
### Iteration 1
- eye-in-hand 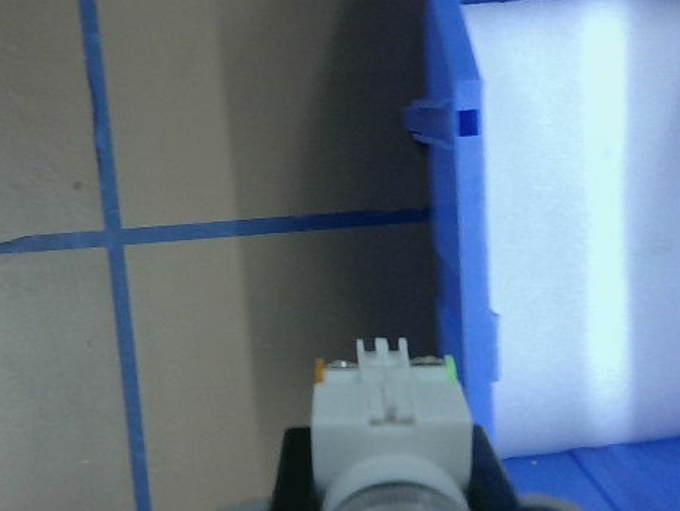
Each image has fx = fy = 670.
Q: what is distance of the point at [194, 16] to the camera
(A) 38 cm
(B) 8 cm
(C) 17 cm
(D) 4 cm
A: A

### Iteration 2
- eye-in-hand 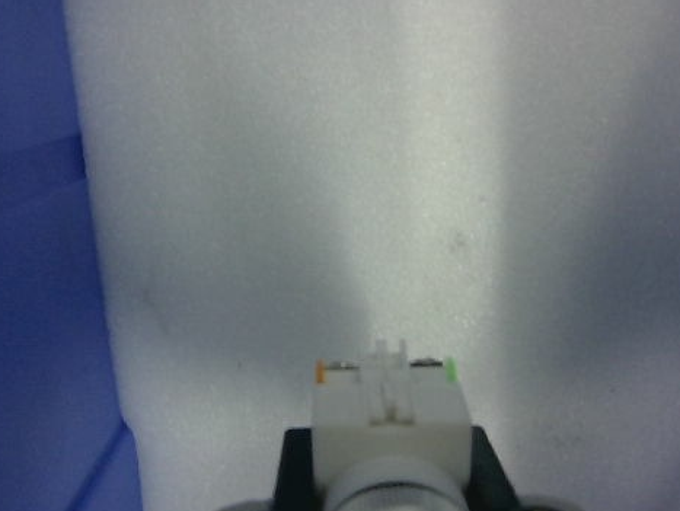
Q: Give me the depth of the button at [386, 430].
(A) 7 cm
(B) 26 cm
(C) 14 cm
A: C
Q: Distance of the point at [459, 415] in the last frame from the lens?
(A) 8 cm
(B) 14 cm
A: B

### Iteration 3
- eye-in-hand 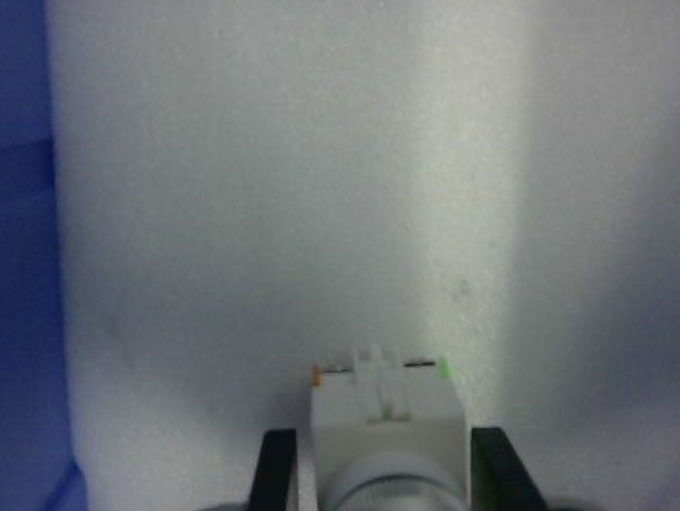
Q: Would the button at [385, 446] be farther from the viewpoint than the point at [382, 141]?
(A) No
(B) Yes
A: A
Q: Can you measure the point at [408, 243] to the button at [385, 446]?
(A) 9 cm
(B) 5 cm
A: B
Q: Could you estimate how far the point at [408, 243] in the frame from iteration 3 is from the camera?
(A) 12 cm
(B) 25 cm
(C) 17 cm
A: C
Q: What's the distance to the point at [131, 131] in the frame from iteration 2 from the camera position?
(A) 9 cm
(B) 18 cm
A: B
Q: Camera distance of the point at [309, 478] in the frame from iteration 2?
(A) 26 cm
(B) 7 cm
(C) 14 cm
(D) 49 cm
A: C
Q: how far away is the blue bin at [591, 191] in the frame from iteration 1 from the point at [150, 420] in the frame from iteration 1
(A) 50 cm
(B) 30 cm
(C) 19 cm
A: B
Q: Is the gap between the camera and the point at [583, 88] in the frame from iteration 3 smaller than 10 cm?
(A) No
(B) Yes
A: A
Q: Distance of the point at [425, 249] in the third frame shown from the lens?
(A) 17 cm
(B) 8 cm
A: A
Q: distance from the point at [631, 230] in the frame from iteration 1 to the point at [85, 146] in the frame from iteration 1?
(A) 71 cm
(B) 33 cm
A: B
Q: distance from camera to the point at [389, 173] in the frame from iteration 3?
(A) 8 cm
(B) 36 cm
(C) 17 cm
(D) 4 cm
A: C
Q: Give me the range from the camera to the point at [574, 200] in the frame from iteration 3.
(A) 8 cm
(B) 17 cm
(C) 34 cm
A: B
